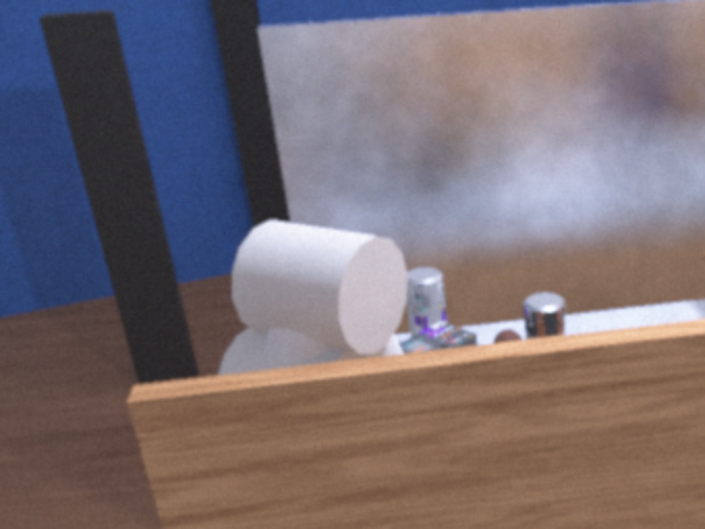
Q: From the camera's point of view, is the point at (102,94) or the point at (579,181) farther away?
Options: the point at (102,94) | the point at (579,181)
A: the point at (102,94)
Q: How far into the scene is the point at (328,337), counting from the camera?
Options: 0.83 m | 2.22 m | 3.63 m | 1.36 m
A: 0.83 m
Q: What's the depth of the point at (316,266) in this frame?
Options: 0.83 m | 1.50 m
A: 0.83 m
